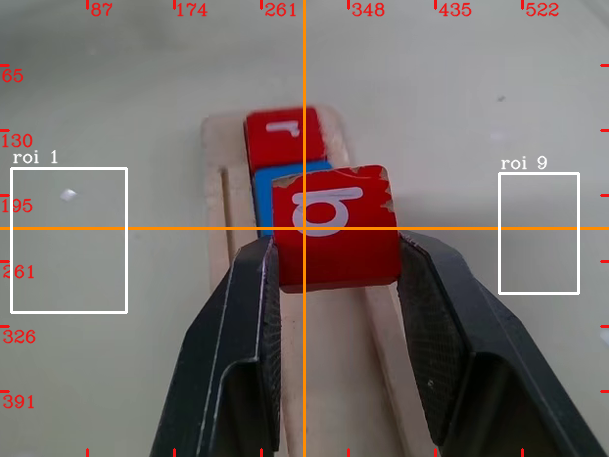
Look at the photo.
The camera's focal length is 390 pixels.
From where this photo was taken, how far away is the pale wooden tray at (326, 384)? 11.8 centimeters
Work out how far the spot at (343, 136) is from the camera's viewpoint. 17.2 centimeters
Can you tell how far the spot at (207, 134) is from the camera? 17.3 centimeters
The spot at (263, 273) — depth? 7.7 centimeters
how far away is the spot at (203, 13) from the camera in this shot 22.5 centimeters
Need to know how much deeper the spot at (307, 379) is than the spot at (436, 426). 4.8 centimeters
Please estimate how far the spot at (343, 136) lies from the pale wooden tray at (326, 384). 10.4 centimeters
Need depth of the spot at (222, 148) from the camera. 16.8 centimeters
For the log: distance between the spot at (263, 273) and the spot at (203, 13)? 20.8 centimeters
